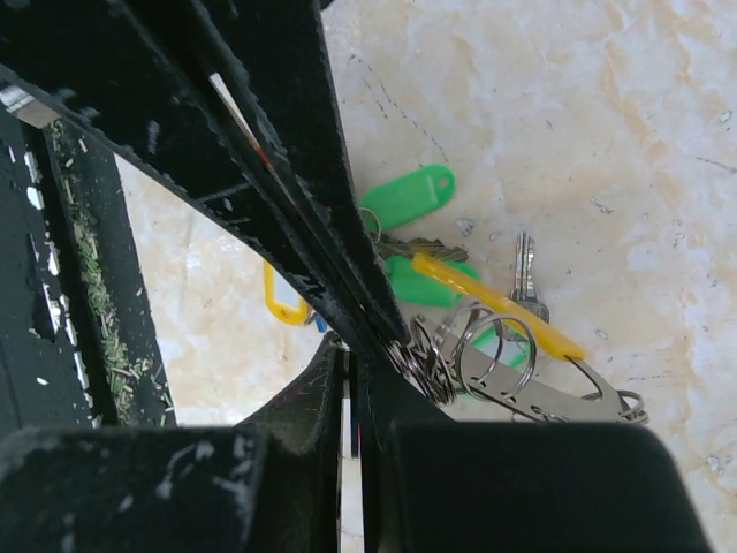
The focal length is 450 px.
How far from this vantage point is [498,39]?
21.0 cm

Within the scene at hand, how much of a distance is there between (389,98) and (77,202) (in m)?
0.177

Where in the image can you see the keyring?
(507,381)

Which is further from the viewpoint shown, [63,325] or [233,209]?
[63,325]

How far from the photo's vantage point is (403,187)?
214 mm

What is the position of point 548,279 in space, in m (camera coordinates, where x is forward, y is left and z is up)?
(0.218, -0.087, 0.000)

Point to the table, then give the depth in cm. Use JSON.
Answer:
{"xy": [599, 138], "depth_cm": 21.1}

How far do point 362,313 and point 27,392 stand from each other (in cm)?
23.0

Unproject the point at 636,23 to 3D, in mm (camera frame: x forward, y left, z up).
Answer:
(206, -124, 118)

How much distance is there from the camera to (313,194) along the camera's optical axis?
73mm

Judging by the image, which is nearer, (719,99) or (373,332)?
(373,332)

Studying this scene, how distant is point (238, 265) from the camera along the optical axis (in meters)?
0.225

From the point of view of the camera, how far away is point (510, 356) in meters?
0.218

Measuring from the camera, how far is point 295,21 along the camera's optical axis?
0.058m

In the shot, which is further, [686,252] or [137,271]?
[137,271]

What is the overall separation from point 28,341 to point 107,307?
40 mm

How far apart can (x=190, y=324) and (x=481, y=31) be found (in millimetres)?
201

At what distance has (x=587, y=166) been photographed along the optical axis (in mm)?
212

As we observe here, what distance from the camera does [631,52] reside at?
20.7 cm
